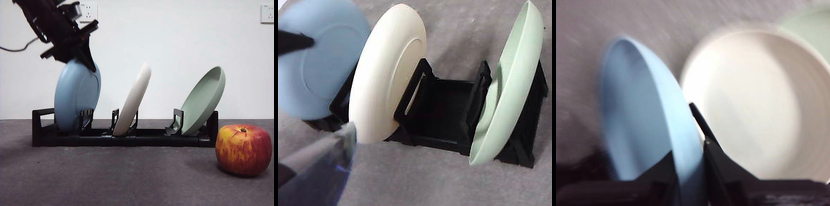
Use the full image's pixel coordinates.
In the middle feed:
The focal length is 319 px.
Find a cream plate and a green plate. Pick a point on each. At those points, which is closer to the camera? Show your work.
Cream plate: at (385, 73), depth ≈ 35.1 cm
Green plate: at (510, 87), depth ≈ 27.1 cm
Compare the depths: 27.1 < 35.1
Closer to the camera: green plate
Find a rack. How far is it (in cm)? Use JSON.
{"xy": [442, 109], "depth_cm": 50.1}
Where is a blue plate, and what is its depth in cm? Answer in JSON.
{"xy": [316, 55], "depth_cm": 43.2}
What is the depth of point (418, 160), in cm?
46.4
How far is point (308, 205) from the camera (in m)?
0.096
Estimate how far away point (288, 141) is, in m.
0.587
